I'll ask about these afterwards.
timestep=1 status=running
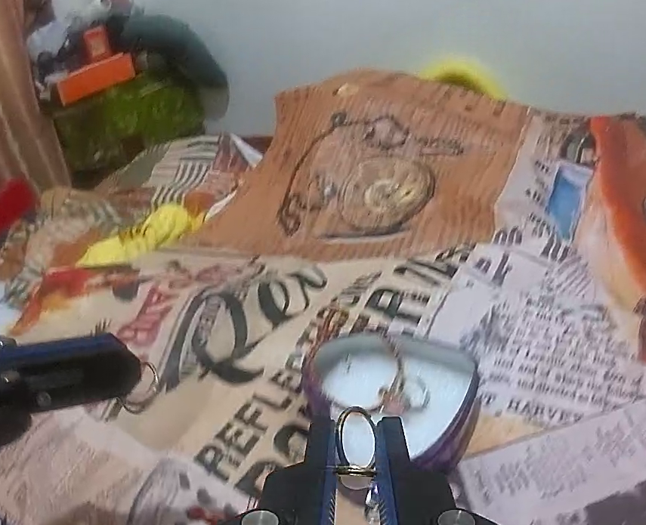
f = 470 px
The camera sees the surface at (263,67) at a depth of 163.7cm.
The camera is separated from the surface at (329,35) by 145.7cm.
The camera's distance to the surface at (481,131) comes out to 67.8cm.
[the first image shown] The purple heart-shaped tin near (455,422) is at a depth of 21.8cm.
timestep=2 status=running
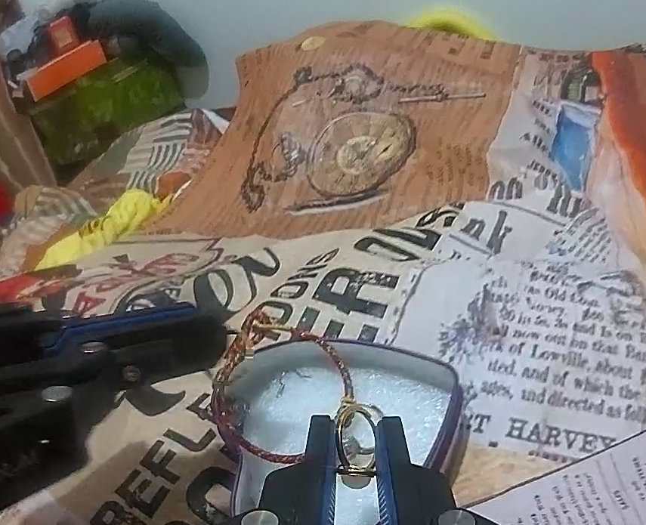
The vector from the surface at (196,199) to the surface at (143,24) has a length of 118.3cm.
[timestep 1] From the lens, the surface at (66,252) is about 84.3cm away.
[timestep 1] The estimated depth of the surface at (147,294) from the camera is 39.8cm.
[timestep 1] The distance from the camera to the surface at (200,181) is 108.2cm.
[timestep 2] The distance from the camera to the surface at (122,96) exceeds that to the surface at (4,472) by 139.4cm.
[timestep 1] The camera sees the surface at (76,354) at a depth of 13.8cm.
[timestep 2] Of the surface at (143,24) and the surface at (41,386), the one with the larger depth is the surface at (143,24).
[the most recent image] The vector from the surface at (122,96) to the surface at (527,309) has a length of 160.1cm.
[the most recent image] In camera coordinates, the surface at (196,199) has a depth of 58.8cm.
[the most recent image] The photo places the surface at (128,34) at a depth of 138.5cm.
